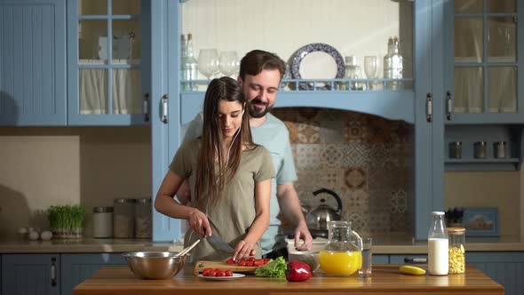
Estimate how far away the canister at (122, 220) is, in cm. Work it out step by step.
Opposite edges: (124, 198), (123, 238)
Physical size ≈ 22.5 cm
Size in pixels = √((124 − 123)² + (238 − 198)²) = 40 px
Focal length ≈ 870 px
Distance = focal length × physical size ÷ size in pixels = 870 × 22.5 ÷ 40 = 489.4 cm
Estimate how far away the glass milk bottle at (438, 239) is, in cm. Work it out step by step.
Opposite edges: (438, 211), (438, 275)
Physical size ≈ 21.0 cm
Size in pixels = 275 − 211 = 64 px
Distance = focal length × physical size ÷ size in pixels = 870 × 21.0 ÷ 64 = 285.5 cm
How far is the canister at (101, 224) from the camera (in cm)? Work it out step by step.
Opposite edges: (102, 206), (102, 238)
Physical size ≈ 18.1 cm
Size in pixels = 238 − 206 = 32 px
Distance = focal length × physical size ÷ size in pixels = 870 × 18.1 ÷ 32 = 492.1 cm
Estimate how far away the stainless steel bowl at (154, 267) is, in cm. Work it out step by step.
Opposite edges: (125, 259), (185, 259)
Physical size ≈ 19.0 cm
Size in pixels = 185 − 125 = 60 px
Distance = focal length × physical size ÷ size in pixels = 870 × 19.0 ÷ 60 = 275.5 cm
